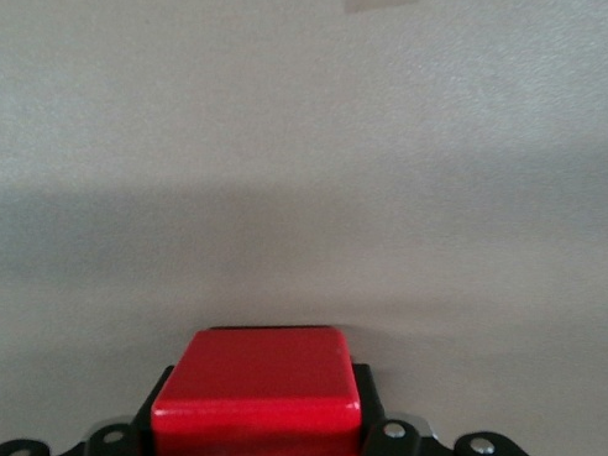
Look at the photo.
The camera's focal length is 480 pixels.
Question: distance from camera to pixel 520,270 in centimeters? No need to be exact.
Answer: 16 cm

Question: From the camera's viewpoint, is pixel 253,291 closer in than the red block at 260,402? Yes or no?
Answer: no

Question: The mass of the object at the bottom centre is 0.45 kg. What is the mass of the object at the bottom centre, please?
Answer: 0.45 kg

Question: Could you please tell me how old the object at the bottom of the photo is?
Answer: The photo can't show its age.

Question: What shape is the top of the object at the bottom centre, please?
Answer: Roughly rectangular, with rounded corners.

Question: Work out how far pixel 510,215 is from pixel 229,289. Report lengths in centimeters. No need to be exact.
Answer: 9 cm

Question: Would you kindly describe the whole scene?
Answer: A glossy red, block-like object with rounded corners sits at the bottom centre, with black parts on either side that have round metal fasteners. Behind it is a plain, greyish surface with soft bands of light and shadow. A small, slightly darker patch is visible at the top edge.

